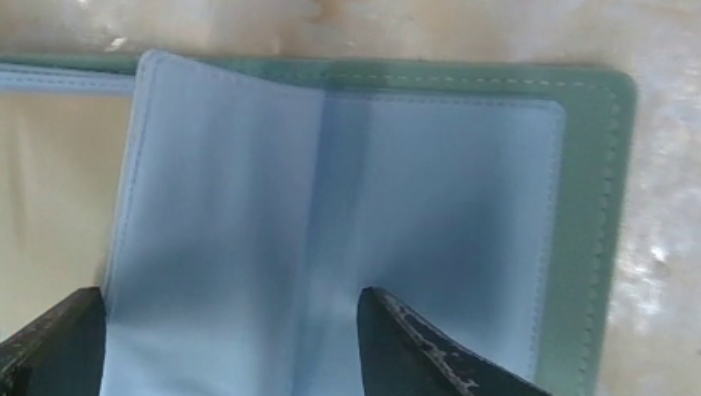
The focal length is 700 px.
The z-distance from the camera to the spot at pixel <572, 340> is 15 cm.
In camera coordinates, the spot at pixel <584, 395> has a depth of 16 cm.
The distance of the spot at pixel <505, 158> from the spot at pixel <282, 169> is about 5 cm.
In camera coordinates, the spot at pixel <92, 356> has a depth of 13 cm.
